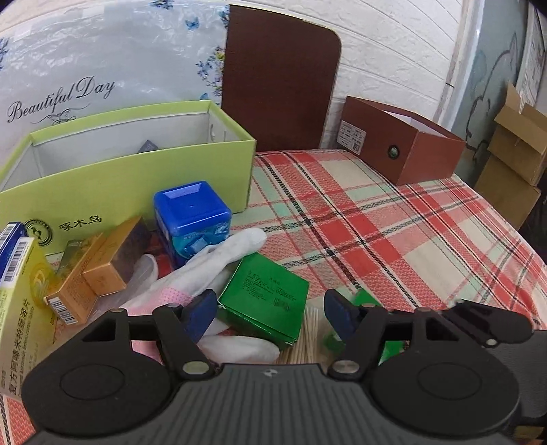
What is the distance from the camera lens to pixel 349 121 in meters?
0.449

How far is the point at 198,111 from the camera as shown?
0.319 metres

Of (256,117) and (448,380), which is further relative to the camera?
(256,117)

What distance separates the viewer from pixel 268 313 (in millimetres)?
165

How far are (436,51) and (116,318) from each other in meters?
0.823

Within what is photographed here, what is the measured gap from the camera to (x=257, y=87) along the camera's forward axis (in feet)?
1.126

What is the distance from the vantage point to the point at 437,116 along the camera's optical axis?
24.27 inches

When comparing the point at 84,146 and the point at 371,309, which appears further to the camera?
the point at 84,146

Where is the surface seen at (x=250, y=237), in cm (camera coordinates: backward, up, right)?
(-19.1, -0.4, -1.4)

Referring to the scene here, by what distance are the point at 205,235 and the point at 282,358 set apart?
0.112m

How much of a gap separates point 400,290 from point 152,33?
424 mm

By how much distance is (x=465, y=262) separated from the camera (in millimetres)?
292

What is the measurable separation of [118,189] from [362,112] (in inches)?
16.56

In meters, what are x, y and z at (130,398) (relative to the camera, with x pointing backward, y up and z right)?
(-0.044, -0.040, -0.033)

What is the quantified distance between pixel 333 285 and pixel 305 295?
0.173 ft

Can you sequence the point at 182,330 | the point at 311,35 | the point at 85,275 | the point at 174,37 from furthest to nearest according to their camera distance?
the point at 311,35 > the point at 174,37 > the point at 85,275 > the point at 182,330

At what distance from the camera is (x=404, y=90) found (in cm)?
50.4

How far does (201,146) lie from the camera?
203 millimetres

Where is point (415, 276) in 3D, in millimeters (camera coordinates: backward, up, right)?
(-259, -52, 170)

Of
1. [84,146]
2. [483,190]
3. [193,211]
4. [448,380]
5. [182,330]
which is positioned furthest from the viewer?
[483,190]

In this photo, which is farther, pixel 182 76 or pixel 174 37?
pixel 182 76

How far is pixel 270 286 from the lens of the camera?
183 millimetres

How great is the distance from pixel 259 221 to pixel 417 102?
1.994ft
